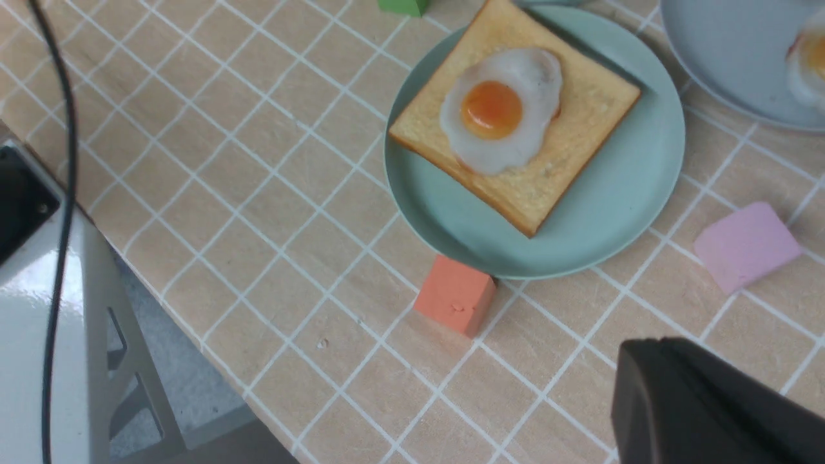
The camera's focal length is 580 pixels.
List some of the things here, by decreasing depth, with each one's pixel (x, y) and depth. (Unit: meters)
1. gray plate: [736, 50]; 0.374 m
2. light green plate: [626, 184]; 0.365 m
3. toast slice: [595, 99]; 0.363 m
4. fried egg: [495, 117]; 0.362 m
5. orange block: [457, 296]; 0.335 m
6. pink block: [750, 243]; 0.310 m

